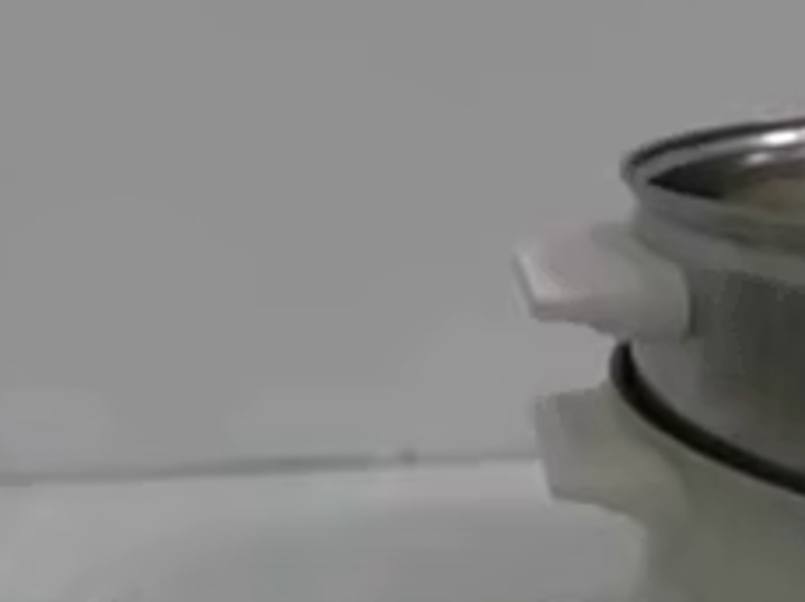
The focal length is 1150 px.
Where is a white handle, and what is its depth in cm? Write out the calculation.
Position in the image: (593, 278)
Endpoints: (523, 283), (684, 283)
Apparent size = 684 - 523 = 161 px
Real size ≈ 4.7 cm
Depth = focal length × real size / apparent size = 1150 × 4.7 / 161 = 33.6 cm
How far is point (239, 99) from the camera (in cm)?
67.1
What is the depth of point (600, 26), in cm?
64.8
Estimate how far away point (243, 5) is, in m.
0.658
